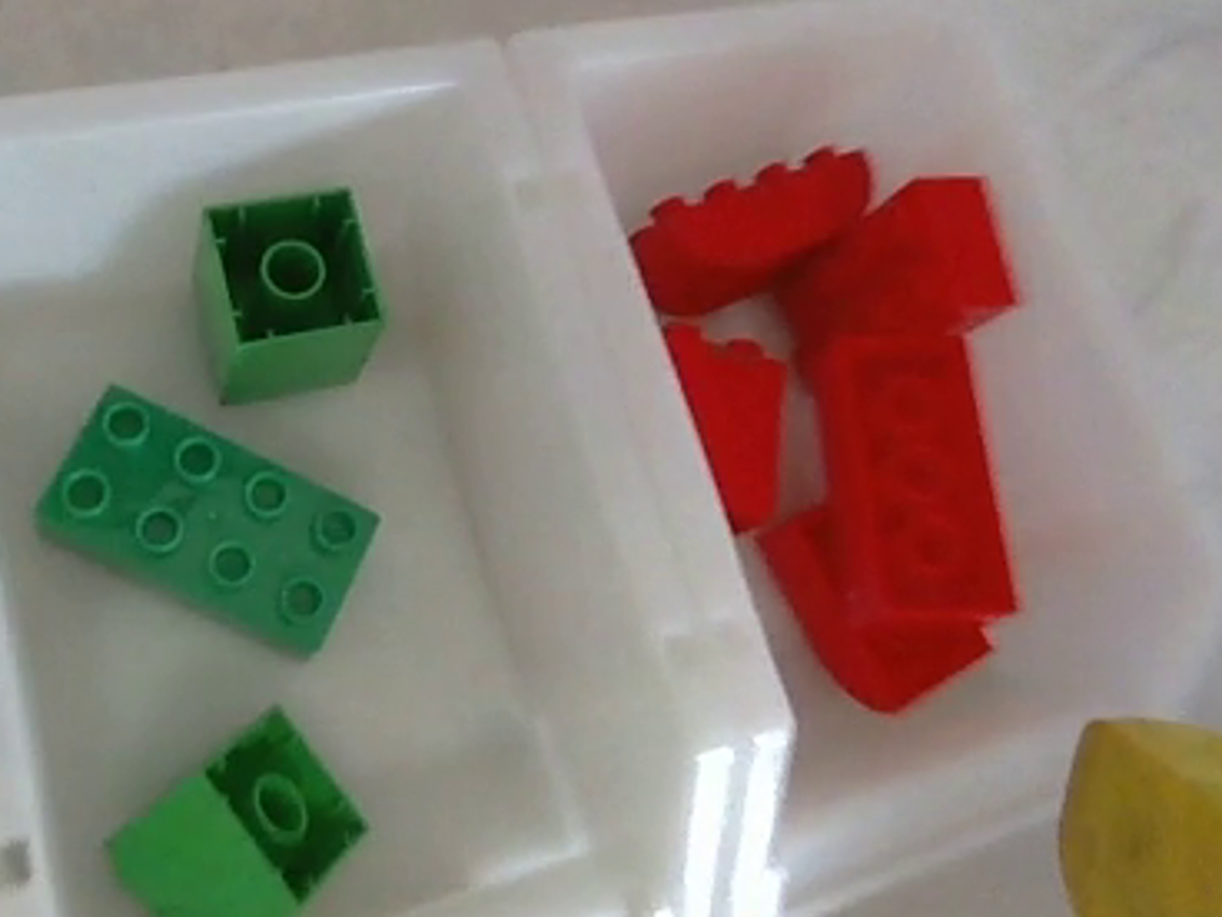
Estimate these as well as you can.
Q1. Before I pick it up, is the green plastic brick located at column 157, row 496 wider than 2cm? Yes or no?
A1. yes

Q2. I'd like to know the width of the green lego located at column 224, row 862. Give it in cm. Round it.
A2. 4cm

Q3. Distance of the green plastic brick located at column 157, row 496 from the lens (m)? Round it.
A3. 0.27m

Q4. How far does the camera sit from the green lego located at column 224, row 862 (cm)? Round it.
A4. 24cm

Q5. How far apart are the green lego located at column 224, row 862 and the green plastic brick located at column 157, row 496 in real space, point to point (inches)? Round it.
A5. 3in

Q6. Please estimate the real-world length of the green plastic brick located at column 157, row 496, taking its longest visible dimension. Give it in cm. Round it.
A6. 6cm

